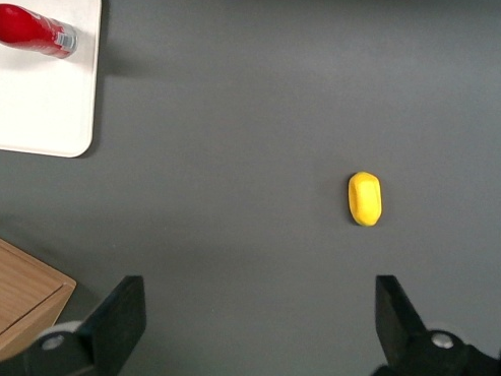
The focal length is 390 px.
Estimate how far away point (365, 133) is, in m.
0.603
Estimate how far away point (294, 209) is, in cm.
61.3
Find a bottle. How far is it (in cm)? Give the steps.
Pixel: (16, 26)
Edges: (6, 45), (19, 6)
Size in pixels = sqrt((19 - 6)^2 + (45 - 6)^2) = 41 px
True size: about 4.8 cm
Distance from the camera = focal length * true size / size in pixels = 390 * 4.8 / 41 = 45.7 cm
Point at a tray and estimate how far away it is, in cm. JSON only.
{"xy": [16, 100], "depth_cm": 58.5}
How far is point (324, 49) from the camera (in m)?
0.588
